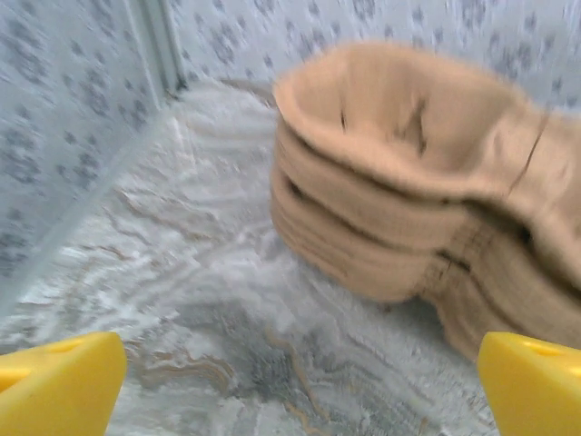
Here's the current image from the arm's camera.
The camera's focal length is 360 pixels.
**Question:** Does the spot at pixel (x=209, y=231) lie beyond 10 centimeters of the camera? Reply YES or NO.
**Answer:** YES

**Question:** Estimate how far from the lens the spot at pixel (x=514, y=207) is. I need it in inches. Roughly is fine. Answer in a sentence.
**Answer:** The spot at pixel (x=514, y=207) appears at a camera distance of 5 inches.

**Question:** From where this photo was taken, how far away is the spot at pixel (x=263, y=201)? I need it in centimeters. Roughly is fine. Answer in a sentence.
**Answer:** The spot at pixel (x=263, y=201) lies at roughly 30 centimeters from the camera.

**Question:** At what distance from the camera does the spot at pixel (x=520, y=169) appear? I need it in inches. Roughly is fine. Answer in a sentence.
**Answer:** The camera is separated from the spot at pixel (x=520, y=169) by 5 inches.

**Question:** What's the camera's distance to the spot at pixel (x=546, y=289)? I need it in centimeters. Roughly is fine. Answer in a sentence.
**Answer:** From the lens, the spot at pixel (x=546, y=289) is about 12 centimeters away.

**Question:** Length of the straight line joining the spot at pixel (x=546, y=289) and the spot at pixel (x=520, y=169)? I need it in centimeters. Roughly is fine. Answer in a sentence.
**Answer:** Measured in 3D, the distance from the spot at pixel (x=546, y=289) to the spot at pixel (x=520, y=169) is 5 centimeters.

